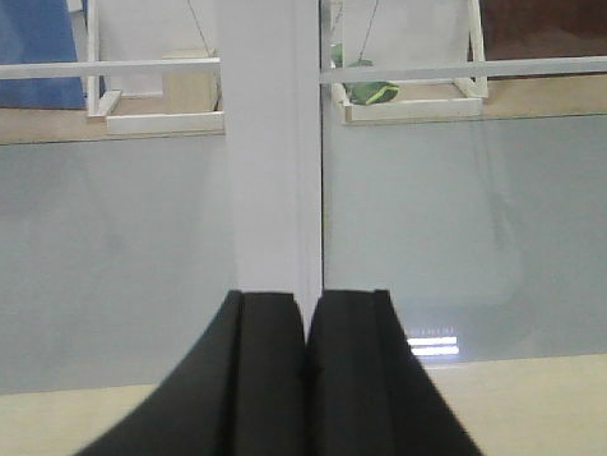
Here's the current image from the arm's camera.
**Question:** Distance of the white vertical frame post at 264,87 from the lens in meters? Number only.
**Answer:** 0.477

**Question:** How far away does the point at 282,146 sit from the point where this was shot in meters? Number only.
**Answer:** 0.501

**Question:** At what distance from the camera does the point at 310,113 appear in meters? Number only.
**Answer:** 0.489

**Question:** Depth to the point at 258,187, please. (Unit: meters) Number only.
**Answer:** 0.517

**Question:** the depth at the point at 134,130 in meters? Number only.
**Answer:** 0.524

